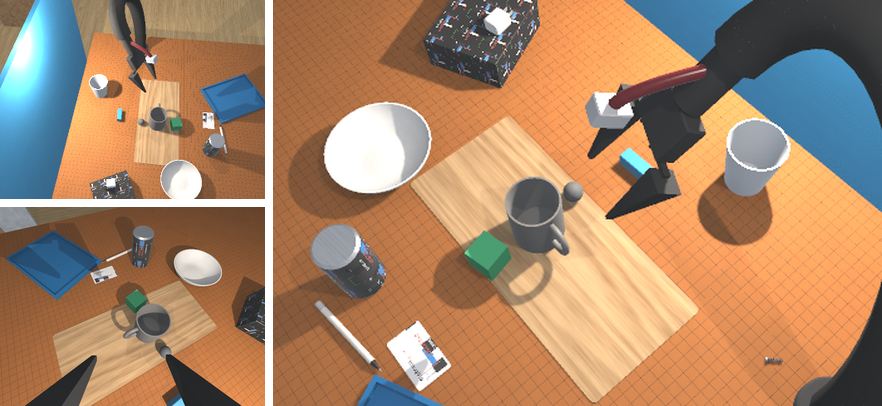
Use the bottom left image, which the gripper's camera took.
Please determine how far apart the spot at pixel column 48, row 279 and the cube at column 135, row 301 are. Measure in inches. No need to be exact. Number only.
13
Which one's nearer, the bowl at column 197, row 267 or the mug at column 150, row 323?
mug
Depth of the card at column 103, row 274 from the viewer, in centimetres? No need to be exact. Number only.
43
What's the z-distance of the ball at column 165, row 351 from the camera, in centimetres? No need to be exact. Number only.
30
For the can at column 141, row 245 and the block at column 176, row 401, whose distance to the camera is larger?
can
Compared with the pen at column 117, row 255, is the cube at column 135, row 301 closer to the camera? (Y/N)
Y
